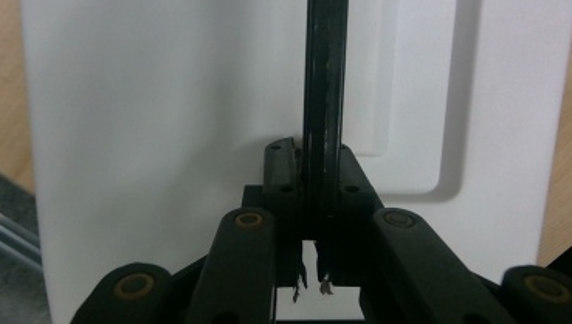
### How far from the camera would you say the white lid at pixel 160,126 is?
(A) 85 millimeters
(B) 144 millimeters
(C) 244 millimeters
B

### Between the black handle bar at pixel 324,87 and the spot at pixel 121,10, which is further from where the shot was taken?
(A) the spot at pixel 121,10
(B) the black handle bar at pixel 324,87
A

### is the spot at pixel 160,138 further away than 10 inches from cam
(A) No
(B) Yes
A

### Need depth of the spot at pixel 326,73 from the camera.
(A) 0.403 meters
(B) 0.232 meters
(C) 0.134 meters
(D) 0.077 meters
D

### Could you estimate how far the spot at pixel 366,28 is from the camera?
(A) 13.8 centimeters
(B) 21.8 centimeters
A

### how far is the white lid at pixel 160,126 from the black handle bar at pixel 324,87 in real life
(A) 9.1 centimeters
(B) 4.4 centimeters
A

